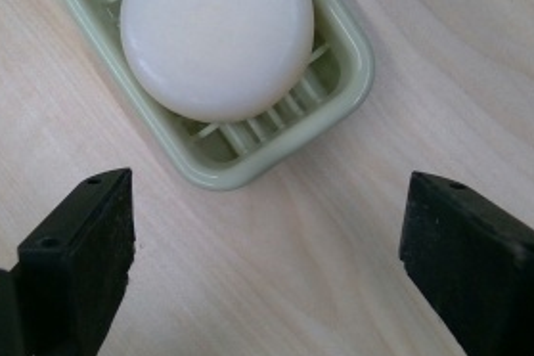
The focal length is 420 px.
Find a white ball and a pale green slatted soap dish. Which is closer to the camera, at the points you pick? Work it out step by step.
White ball: at (217, 23), depth ≈ 13.5 cm
Pale green slatted soap dish: at (221, 152), depth ≈ 17.7 cm
Comparison: 13.5 < 17.7
Closer to the camera: white ball
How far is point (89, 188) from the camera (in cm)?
8.8
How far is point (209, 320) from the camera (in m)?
0.191
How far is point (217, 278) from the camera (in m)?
0.190
